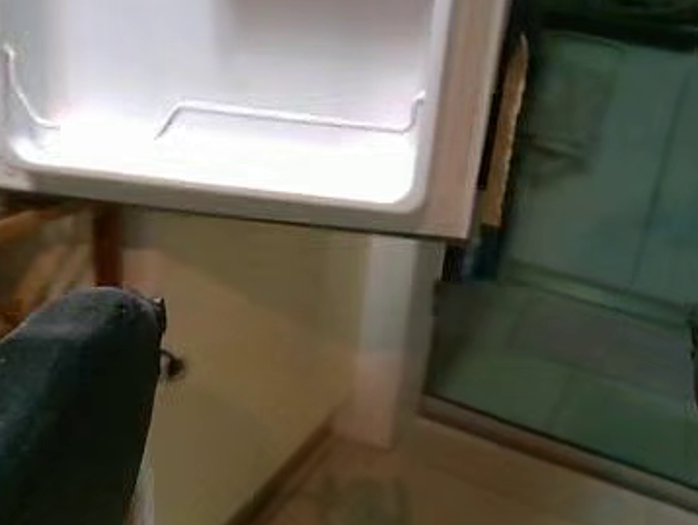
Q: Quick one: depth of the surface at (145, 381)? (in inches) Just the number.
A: 3.7
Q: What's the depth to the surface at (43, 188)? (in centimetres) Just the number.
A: 58.3
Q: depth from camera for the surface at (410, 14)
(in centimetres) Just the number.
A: 49.3
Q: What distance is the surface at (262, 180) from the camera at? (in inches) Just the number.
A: 21.1
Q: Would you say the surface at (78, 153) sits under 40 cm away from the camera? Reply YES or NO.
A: NO
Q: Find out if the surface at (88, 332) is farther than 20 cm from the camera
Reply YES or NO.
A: NO
